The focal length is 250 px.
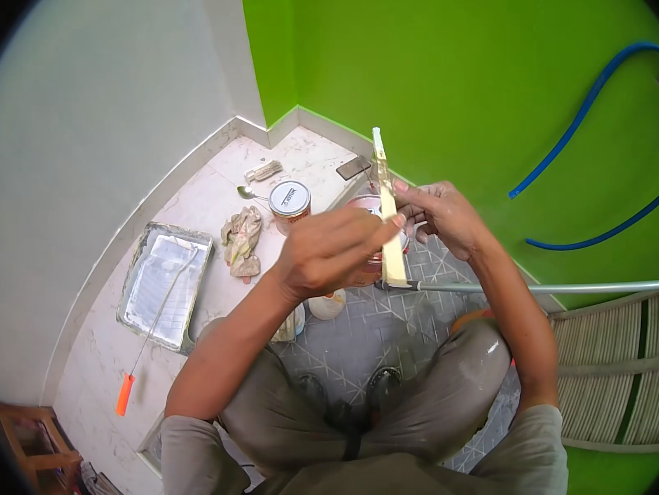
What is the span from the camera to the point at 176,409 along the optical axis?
0.236 meters

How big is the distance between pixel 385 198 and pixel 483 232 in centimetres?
12.6

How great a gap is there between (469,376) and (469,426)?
0.117 meters

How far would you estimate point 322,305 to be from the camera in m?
0.585

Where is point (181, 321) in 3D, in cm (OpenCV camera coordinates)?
(-41.4, 20.3, 59.7)

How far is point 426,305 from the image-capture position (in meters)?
0.753

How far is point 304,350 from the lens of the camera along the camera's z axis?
68.3 centimetres

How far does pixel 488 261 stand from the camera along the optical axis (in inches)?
10.51

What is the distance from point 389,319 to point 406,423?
1.328 ft

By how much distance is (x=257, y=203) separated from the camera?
0.784m

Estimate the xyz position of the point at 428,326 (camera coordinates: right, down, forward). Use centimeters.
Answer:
(31.1, 25.0, 73.2)

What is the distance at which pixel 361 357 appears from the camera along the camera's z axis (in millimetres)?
695

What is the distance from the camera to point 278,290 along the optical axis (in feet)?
0.896

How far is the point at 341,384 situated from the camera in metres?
0.657

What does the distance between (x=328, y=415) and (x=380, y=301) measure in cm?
37.5

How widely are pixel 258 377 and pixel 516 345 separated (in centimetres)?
37.9

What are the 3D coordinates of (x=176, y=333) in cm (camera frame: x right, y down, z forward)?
(-42.5, 23.5, 57.9)

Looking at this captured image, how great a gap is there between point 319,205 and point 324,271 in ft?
1.962
